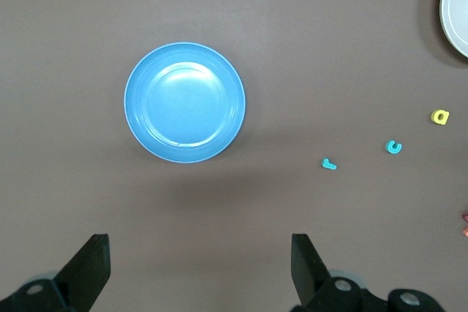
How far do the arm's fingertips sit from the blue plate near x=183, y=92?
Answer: 37.7 centimeters.
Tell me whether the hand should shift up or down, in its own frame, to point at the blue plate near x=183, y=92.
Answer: Up.
